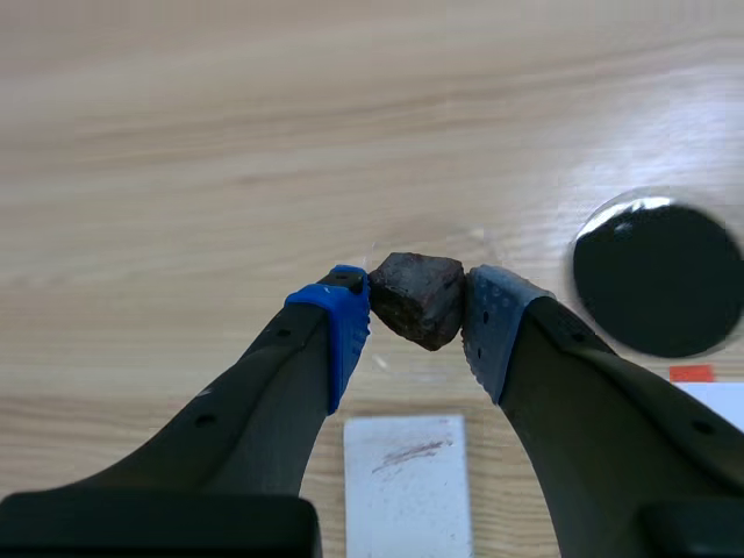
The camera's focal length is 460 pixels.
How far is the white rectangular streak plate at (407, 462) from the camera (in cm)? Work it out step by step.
Actual size ≈ 6.0 cm
Edges: (345, 489), (467, 486)
Size in the image = √((467 - 345)² + (489 - 486)²) = 122 px
Depth = focal length × actual size / size in the image = 460 × 6.0 / 122 = 22.6 cm
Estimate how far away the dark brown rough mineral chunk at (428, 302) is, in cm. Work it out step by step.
Actual size ≈ 2.8 cm
Edges: (370, 298), (463, 305)
Size in the image = √((463 - 370)² + (305 - 298)²) = 93 px
Depth = focal length × actual size / size in the image = 460 × 2.8 / 93 = 13.8 cm
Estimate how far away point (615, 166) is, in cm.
25.0
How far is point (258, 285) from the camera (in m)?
0.279
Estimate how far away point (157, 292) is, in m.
0.293
